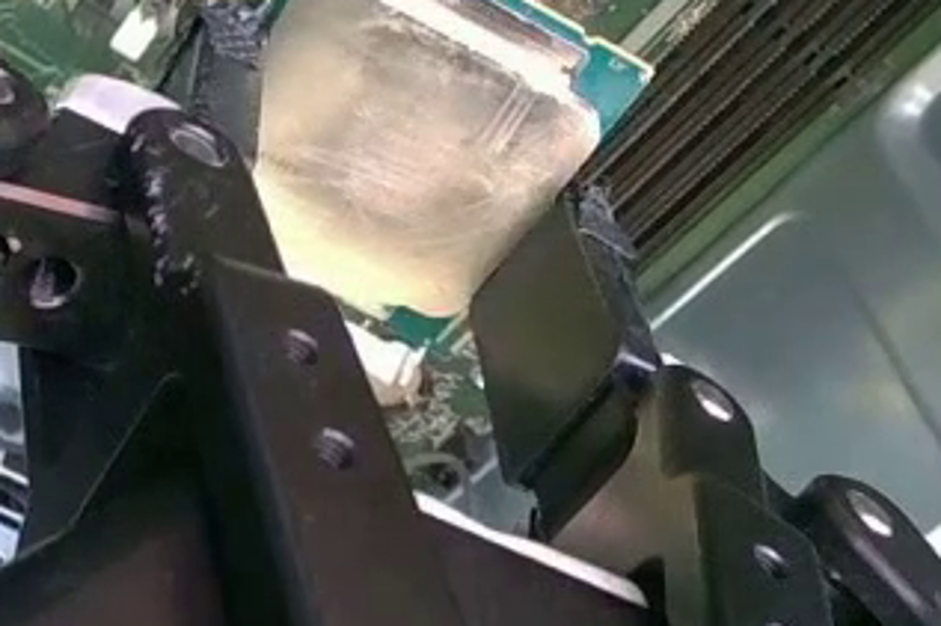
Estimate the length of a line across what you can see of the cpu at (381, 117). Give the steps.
Actual span ≈ 4.1 cm
Edge pixels: (261, 48), (542, 209)
Span in the image = √((542 − 261)² + (209 − 48)²) = 324 px
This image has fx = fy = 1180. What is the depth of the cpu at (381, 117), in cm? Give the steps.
Distance = focal length × actual span ÷ span in the image = 1180 × 4.1 ÷ 324 = 14.9 cm
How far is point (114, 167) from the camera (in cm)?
11.2
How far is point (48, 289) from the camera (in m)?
0.107
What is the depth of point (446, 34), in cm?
13.7
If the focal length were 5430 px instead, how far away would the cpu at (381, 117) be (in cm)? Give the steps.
Distance = focal length × actual span ÷ span in the image = 5430 × 4.1 ÷ 324 = 68.7 cm
